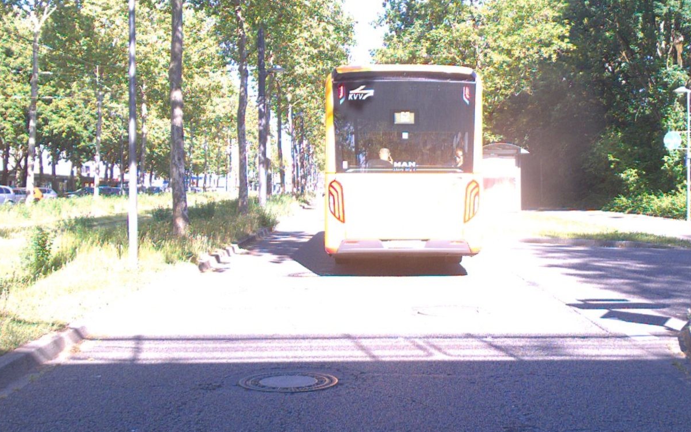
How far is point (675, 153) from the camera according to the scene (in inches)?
1456

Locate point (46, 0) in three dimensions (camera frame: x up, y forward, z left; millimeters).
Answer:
(10599, 48808, 15419)

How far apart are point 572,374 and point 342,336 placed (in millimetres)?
2678

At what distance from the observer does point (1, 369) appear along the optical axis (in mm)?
7303

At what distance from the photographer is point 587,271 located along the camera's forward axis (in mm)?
15308

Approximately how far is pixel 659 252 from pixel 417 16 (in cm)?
2913

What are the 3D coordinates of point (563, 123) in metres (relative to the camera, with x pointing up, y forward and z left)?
(4.87, 51.23, -12.17)

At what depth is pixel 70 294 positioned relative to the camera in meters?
11.7

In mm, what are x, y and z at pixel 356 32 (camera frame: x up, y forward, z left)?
(10544, 56026, -678)

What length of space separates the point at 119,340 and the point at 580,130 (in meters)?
45.7

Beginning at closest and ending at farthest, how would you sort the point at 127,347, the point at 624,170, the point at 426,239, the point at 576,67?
the point at 127,347, the point at 426,239, the point at 624,170, the point at 576,67

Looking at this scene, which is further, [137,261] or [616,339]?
[137,261]

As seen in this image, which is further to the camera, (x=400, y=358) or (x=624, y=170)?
(x=624, y=170)

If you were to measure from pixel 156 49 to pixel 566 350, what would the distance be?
5087 cm

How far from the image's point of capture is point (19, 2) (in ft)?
150

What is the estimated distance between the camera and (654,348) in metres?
8.54

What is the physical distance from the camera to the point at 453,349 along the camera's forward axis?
8.61 meters

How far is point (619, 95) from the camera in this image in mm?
47822

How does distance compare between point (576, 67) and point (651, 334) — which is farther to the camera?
point (576, 67)

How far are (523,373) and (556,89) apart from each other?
42.4m

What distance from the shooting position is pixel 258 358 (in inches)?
328

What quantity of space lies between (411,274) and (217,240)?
6.00 meters

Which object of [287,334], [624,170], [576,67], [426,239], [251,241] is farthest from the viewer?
[576,67]
